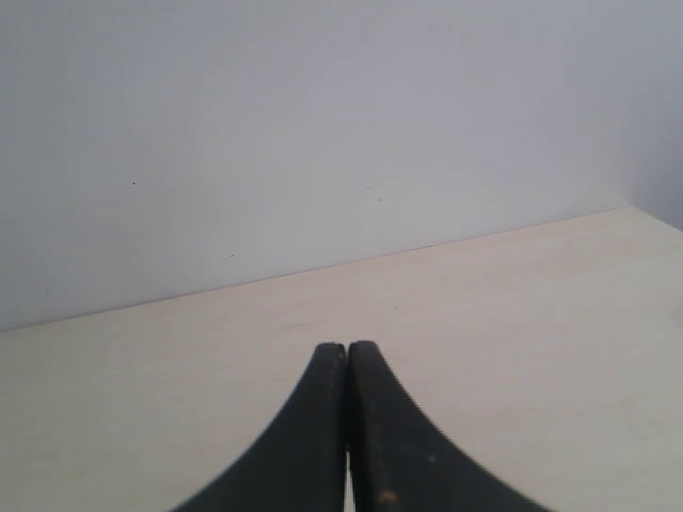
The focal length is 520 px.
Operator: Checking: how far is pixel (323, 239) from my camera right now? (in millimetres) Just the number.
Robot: 687
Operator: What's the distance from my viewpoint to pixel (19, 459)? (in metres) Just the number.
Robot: 0.430
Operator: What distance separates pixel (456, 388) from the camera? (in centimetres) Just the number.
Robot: 42.4
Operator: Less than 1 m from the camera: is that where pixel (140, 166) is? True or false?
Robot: True.
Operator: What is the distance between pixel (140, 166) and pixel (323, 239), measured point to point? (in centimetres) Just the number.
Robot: 24.0
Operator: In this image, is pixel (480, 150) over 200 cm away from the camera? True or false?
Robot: False.
